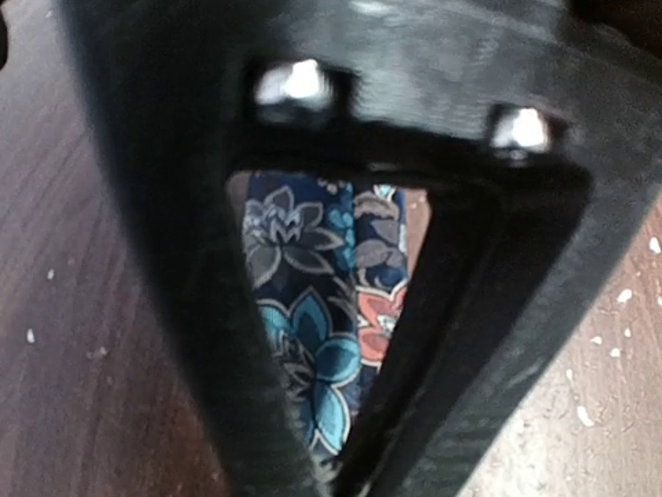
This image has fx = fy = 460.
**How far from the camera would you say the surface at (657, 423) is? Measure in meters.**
I'd say 0.11 m.

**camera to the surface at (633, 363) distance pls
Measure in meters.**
Approximately 0.12 m.

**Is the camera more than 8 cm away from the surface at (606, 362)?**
yep

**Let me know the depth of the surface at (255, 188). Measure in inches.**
5 in or so.

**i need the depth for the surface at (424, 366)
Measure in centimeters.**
6 cm or so.

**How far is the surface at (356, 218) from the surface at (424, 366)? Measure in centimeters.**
8 cm

